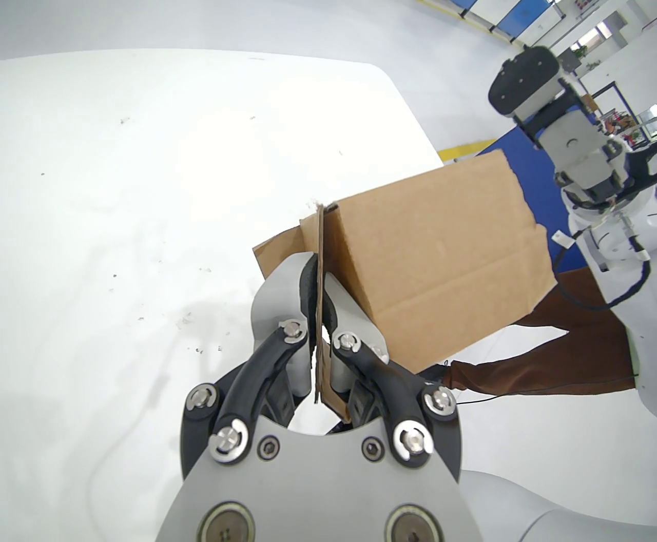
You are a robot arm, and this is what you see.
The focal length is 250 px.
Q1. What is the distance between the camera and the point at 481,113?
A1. Maybe 2613 millimeters.

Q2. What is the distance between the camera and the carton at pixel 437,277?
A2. Maybe 104 millimeters.

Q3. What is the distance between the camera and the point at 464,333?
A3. Maybe 111 millimeters.

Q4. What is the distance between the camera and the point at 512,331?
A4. Maybe 1690 millimeters.

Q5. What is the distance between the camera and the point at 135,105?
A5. Maybe 303 millimeters.

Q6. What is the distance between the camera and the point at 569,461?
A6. Maybe 1645 millimeters.

